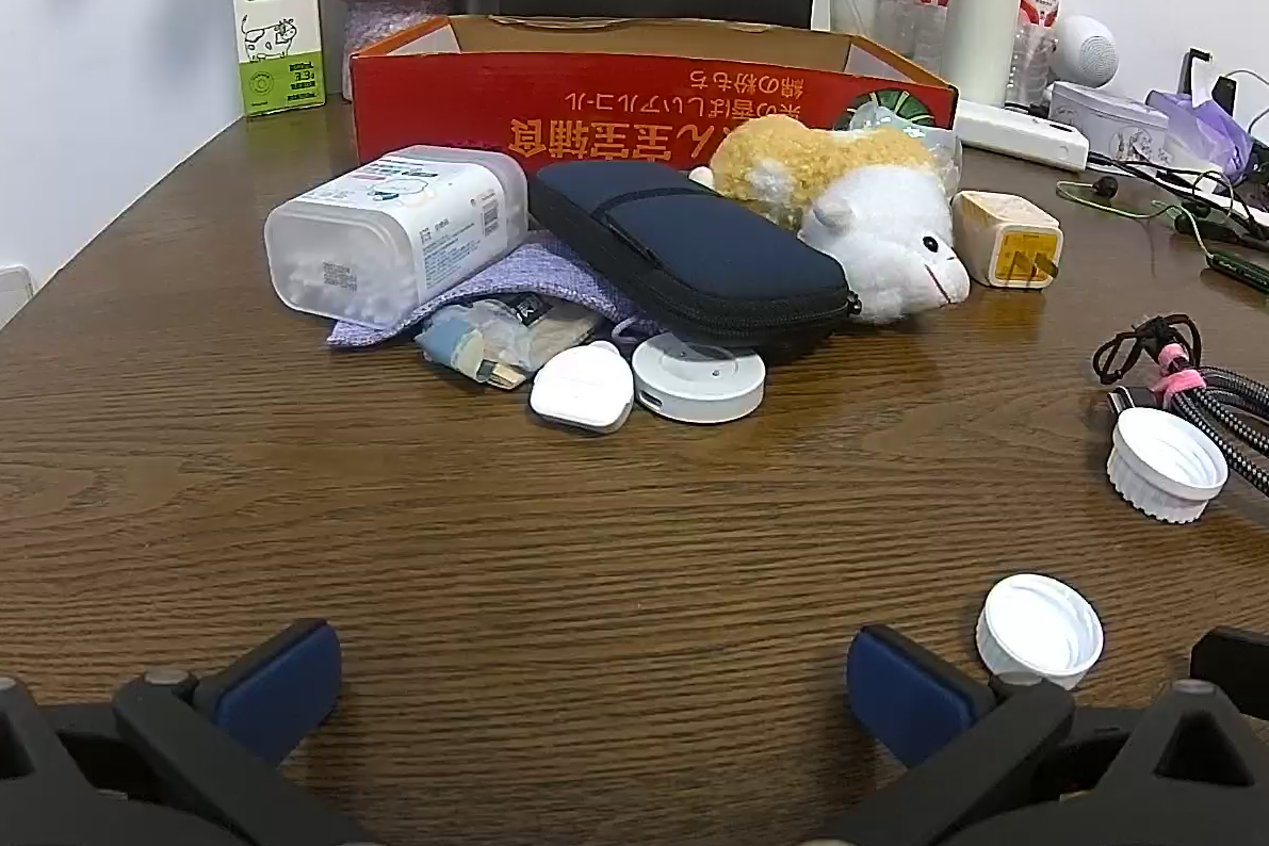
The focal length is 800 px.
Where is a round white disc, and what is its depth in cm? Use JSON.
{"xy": [698, 381], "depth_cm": 23.3}
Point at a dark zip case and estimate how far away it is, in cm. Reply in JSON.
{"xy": [696, 262], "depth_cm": 23.7}
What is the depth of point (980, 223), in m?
0.316
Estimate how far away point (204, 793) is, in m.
0.066
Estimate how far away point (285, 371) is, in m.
0.251
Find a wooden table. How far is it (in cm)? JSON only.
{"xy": [499, 534], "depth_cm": 19.0}
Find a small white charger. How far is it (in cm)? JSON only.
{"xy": [581, 390], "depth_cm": 22.2}
